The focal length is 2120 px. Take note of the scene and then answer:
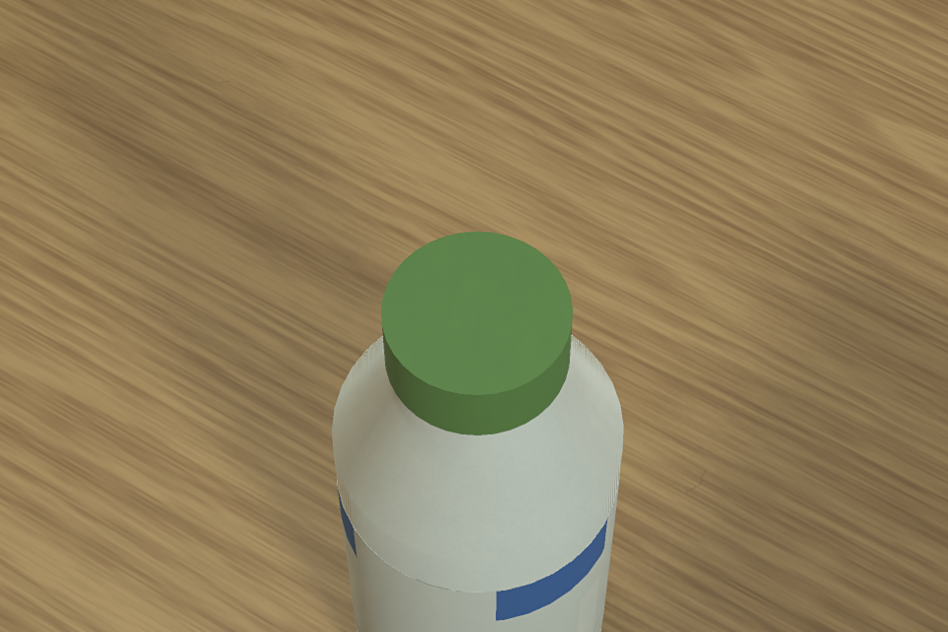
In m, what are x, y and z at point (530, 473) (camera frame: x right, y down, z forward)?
(0.009, 0.025, 0.343)

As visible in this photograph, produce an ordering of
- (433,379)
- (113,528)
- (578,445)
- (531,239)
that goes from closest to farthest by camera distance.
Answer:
(433,379) < (578,445) < (113,528) < (531,239)

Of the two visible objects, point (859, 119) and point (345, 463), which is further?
point (859, 119)

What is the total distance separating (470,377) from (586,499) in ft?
0.132

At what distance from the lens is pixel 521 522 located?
0.347 meters

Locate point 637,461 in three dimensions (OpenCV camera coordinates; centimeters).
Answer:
(3.5, 3.1, 45.7)

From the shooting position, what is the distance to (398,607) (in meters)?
0.377

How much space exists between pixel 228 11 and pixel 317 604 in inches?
6.35

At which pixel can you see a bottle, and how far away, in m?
(478, 450), 0.338 m

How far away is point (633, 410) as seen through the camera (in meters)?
0.464

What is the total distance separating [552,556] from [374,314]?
0.434 ft

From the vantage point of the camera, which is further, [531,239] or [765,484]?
[531,239]

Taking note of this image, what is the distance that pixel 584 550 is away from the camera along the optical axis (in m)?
0.365

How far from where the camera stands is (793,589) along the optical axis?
17.38 inches

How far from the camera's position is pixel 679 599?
1.444 feet

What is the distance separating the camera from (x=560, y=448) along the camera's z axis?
34.4 centimetres

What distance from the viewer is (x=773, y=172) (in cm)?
49.7
